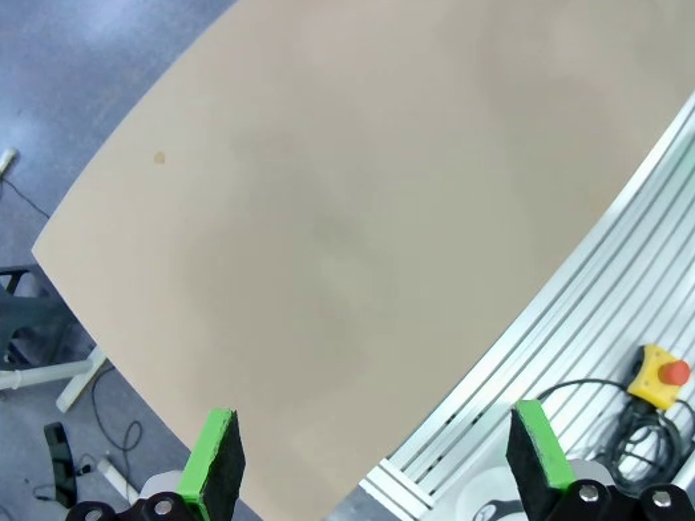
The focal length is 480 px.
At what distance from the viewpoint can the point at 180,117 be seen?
0.645 meters

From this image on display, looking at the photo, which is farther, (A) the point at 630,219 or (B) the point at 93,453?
(B) the point at 93,453

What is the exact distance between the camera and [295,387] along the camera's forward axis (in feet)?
1.917

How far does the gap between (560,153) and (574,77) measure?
11.8cm

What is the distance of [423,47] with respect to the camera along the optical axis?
605mm

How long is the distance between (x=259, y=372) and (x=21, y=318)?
1205mm

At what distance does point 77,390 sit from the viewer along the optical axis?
1.546 meters

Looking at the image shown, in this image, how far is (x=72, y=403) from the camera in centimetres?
155.3

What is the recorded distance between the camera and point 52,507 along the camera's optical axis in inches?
62.29

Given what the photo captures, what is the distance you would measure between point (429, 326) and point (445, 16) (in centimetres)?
42.3

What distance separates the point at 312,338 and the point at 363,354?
0.065 meters

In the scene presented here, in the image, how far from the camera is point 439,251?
577 mm

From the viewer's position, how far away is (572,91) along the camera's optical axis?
22.56 inches

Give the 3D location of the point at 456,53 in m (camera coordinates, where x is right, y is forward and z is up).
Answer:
(0.143, 0.598, 0.279)

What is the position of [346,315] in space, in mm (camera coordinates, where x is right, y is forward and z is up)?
(-2, 585, -67)

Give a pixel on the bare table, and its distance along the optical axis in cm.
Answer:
(350, 223), 59.5 cm

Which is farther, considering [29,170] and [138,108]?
[29,170]

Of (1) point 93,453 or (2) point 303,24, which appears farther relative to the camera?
(1) point 93,453
